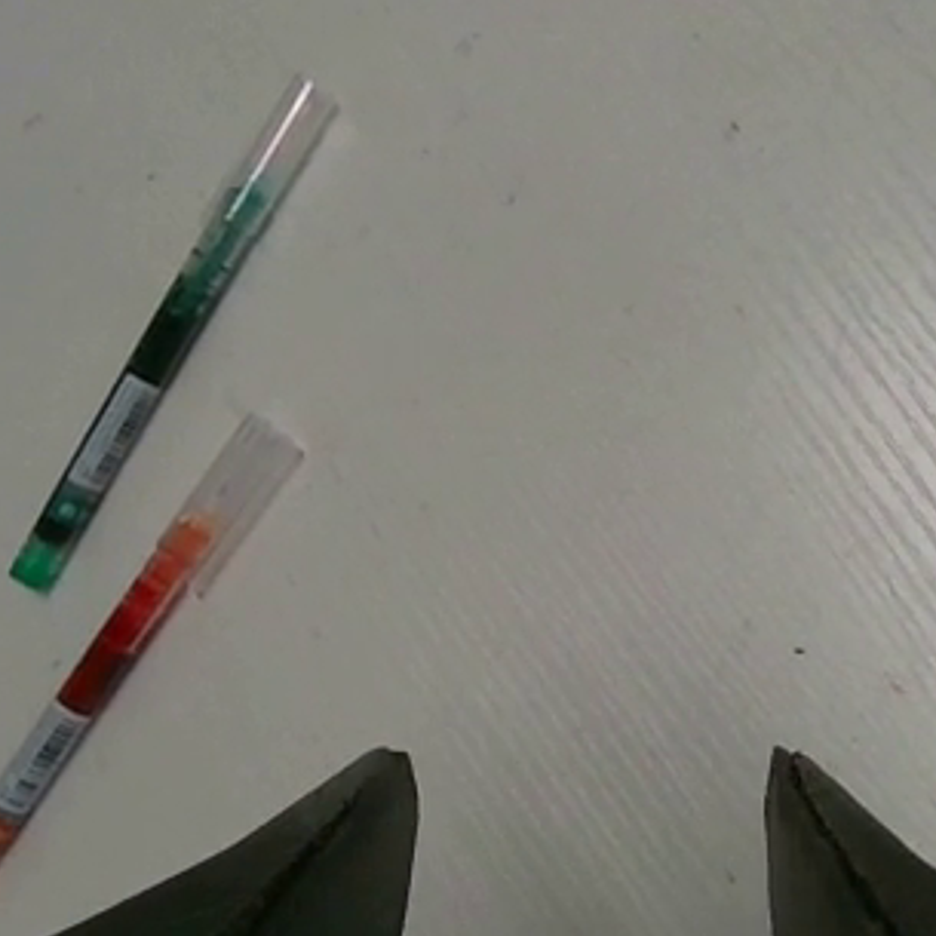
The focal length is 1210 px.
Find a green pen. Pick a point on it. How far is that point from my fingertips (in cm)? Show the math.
Where the fingertips would meet: at (588, 781), depth ≈ 14.9 cm
Green pen: at (302, 121), depth ≈ 29.5 cm
Ahead = object depth − fingertip depth = 29.5 − 14.9 = 14.6 cm
Right of the fingertips ≈ -7.7 cm
Down from the fingertips ≈ -14.7 cm
Total distance = √(ahead² + right² + down²) = √(14.6² + (-7.7)² + (-14.7)²) = 22.1 cm
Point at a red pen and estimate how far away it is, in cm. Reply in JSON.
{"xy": [259, 458], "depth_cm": 28.5}
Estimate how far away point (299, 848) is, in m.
0.11
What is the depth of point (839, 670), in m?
0.25
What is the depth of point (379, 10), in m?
0.29
